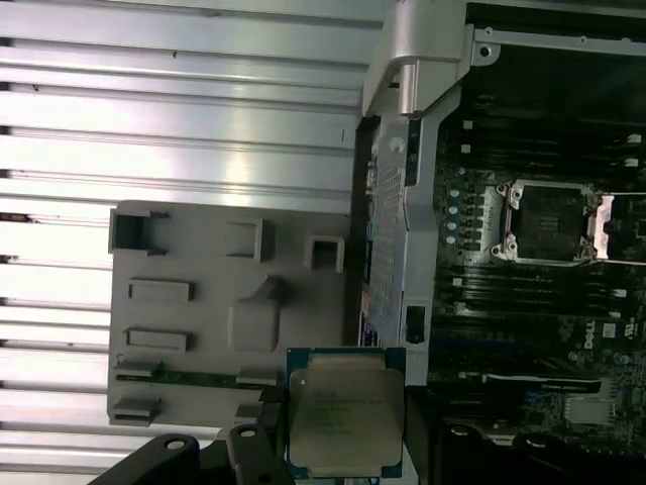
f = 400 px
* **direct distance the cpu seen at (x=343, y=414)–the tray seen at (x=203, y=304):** 0.256 metres
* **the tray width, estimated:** 0.215 metres
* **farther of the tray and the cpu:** The tray
